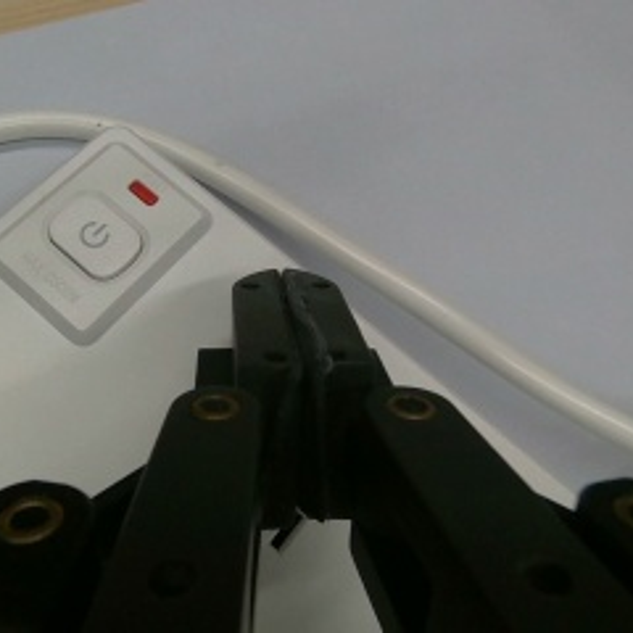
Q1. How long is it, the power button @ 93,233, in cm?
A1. About 1.8 centimeters.

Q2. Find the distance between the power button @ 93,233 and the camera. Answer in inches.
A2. It's roughly 4.5 inches from the lens.

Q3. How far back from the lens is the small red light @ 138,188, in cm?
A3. Somewhere near 11.9 centimeters.

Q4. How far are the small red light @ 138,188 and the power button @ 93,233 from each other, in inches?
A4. It's about 0.5 inches.

